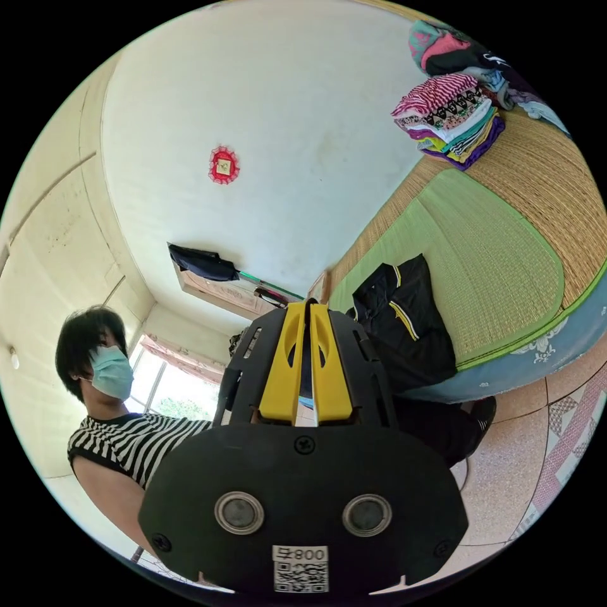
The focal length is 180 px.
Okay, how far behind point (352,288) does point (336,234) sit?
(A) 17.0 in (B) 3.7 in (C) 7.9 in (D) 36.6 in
(C)
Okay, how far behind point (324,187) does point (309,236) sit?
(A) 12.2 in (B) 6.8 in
(A)
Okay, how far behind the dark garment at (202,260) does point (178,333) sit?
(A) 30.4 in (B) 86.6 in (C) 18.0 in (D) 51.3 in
(D)
